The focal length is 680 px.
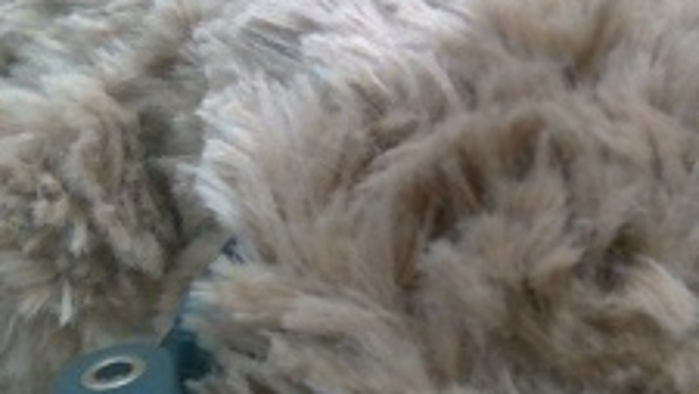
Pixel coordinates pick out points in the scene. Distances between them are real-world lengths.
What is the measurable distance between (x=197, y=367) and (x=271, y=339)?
1.1 cm

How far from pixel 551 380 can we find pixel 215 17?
0.067m

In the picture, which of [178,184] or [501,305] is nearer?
[501,305]

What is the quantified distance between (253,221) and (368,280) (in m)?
0.015

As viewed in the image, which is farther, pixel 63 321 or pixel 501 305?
pixel 63 321

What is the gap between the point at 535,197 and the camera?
0.225 feet

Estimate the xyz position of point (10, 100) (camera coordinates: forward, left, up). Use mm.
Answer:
(109, 49, 14)

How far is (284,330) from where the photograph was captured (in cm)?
7.5

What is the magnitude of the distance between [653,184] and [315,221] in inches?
1.44

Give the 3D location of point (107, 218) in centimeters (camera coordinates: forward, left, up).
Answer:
(10.1, 3.3, -0.3)

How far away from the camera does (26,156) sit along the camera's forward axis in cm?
10.4

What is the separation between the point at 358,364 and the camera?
0.235 ft

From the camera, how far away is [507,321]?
0.068 metres

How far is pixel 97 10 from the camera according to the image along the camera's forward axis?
0.117 m

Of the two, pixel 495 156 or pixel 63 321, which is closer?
pixel 495 156

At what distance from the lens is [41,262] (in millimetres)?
103

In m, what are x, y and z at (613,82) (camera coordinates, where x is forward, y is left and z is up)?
(0.069, -0.028, 0.012)

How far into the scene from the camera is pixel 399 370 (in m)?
0.070

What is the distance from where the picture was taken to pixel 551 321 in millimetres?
66
